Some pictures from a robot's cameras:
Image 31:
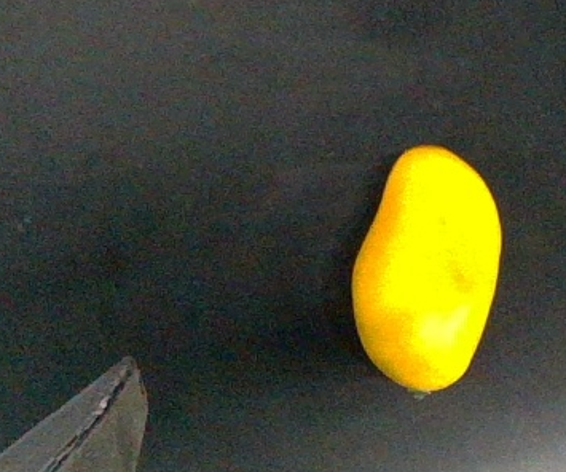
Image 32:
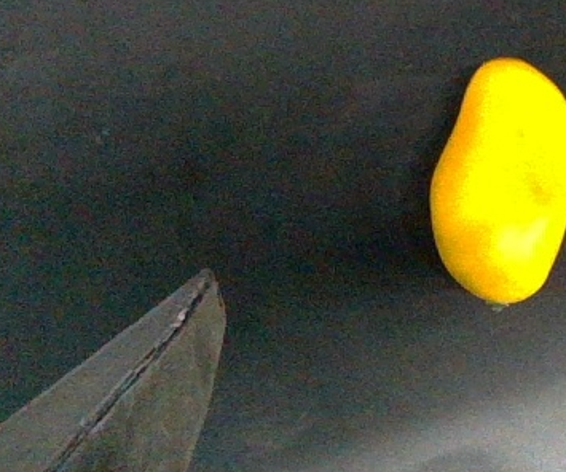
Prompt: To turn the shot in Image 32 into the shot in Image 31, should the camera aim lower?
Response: no

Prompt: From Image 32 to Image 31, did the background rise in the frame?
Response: no

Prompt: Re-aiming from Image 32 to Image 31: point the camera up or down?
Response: up

